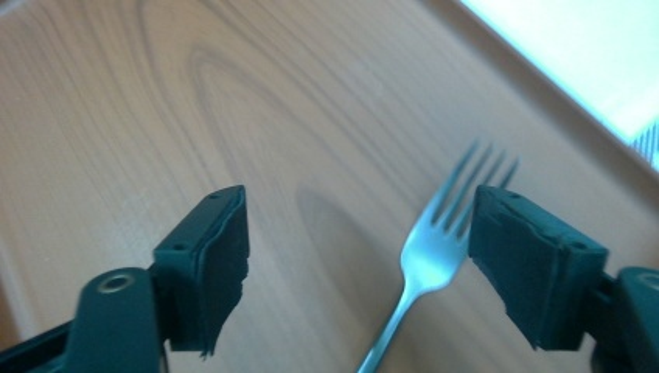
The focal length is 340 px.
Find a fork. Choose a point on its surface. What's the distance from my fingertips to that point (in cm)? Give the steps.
Where the fingertips would meet: at (355, 206), depth ≈ 11.2 cm
Fork: at (432, 254), depth ≈ 14.5 cm
Ahead = object depth - fingertip depth = 14.5 - 11.2 = 3.3 cm
Right of the fingertips ≈ 3.6 cm
Down from the fingertips ≈ 2.3 cm
Total distance = √(ahead² + right² + down²) = √(3.3² + 3.6² + 2.3²) = 5.4 cm
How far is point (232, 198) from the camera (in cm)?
9.1
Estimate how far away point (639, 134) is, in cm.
14.9
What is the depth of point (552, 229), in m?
0.072
